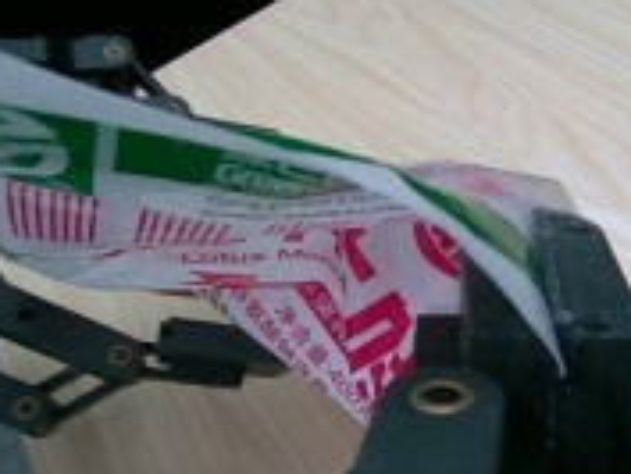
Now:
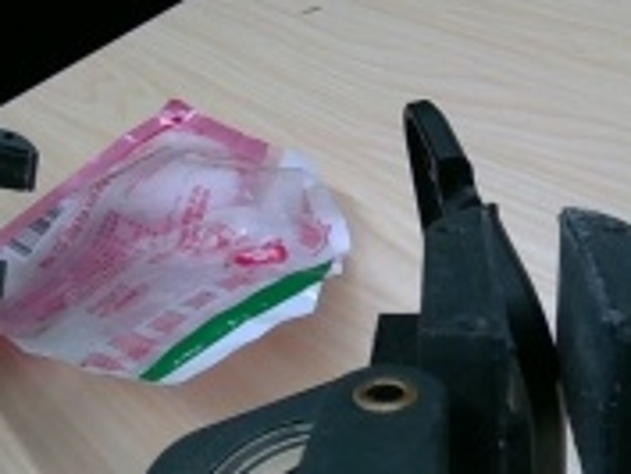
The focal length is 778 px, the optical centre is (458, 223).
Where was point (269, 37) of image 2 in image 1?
out of view
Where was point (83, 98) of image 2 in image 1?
[324, 18]
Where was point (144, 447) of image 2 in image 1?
hidden
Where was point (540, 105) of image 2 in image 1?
out of view
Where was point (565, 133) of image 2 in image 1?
out of view
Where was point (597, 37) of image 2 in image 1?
out of view
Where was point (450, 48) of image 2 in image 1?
out of view
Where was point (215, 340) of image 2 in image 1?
hidden
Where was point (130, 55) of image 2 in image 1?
out of view
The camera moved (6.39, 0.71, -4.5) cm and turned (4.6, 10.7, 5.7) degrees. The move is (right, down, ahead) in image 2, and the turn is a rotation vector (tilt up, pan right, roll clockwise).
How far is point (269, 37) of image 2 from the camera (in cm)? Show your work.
In image 1: out of view, so can't triangulate
Depth: about 50.8 cm
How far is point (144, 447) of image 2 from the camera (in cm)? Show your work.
In image 1: hidden, so can't triangulate
Depth: about 29.4 cm
